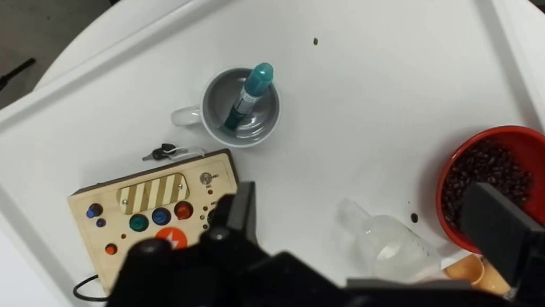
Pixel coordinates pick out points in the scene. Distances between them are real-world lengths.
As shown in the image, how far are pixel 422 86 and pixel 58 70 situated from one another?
0.447 meters

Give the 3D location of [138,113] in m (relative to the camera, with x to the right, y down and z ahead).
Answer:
(-0.164, -0.049, 0.475)

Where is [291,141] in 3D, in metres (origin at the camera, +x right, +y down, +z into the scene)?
(0.024, -0.015, 0.474)

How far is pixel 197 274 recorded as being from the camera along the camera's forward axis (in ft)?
0.361

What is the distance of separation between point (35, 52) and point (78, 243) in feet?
3.389

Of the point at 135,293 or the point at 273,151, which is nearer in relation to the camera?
the point at 135,293

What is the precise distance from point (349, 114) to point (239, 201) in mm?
354

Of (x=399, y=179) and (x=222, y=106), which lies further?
(x=399, y=179)

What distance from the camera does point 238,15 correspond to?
45.7 centimetres

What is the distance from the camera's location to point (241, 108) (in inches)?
15.34

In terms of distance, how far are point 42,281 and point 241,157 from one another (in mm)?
290

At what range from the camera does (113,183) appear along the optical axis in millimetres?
457

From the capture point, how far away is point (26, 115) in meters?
0.473

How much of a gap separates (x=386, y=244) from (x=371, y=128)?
0.142 metres

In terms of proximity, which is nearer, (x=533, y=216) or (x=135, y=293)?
(x=135, y=293)

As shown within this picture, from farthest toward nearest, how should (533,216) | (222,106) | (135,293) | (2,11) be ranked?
(2,11)
(533,216)
(222,106)
(135,293)

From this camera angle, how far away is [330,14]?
0.454 meters

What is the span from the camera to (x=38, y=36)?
1.265 meters

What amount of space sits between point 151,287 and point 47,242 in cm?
48.2

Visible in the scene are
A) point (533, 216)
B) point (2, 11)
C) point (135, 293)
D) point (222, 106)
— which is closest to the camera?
point (135, 293)

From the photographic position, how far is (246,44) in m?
0.462

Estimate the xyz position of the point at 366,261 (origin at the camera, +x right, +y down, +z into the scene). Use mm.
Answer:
(114, 131, 460)

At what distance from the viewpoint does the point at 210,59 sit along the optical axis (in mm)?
465
